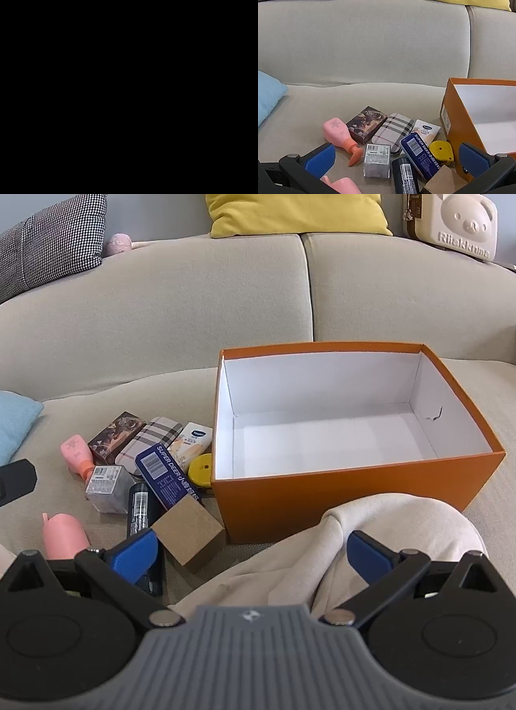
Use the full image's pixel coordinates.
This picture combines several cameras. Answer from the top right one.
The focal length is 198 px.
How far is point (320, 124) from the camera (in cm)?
42.8
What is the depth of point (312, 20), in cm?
57.5
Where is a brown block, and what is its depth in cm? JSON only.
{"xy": [445, 182], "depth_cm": 26.3}
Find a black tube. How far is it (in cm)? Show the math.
Location: (405, 179)
Endpoints: (393, 180), (417, 176)
Size in pixels = √((417 - 393)² + (180 - 176)²) = 24 px
True size ≈ 3.6 cm
Distance from the camera = focal length × true size / size in pixels = 198 × 3.6 / 24 = 29.7 cm
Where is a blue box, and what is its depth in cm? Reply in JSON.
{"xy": [420, 154], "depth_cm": 30.7}
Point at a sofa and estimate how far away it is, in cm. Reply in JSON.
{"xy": [348, 47], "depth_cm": 60.4}
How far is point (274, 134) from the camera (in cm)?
38.4
